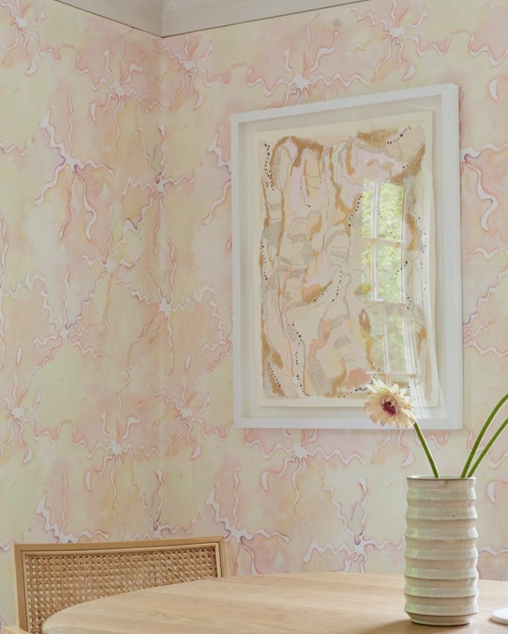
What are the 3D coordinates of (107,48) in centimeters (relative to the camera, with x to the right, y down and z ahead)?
(-47, -87, 378)

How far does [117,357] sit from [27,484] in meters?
0.56

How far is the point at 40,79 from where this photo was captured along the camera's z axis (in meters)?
3.53

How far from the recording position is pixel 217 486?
377 centimetres

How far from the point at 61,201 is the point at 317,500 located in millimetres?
1220

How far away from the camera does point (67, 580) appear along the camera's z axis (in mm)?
2724

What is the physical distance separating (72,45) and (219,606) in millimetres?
2077

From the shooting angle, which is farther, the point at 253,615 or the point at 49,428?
the point at 49,428

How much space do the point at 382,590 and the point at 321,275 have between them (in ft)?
4.54

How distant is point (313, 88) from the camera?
12.0ft

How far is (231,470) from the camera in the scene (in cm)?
374

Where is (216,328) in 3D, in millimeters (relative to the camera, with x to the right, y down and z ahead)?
(-123, 40, 3811)

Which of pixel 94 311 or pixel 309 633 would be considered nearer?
pixel 309 633

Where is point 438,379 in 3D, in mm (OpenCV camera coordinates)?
(546, 186, 3373)

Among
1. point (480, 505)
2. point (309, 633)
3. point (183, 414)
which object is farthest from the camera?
point (183, 414)

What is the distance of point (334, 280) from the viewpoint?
11.6ft

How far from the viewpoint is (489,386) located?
3.31m

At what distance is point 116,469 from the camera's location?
12.2 feet

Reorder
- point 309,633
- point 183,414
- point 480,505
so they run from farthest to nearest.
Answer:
point 183,414 > point 480,505 > point 309,633

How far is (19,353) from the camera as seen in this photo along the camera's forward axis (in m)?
3.40

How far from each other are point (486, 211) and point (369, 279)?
41 centimetres

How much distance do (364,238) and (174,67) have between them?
0.98m
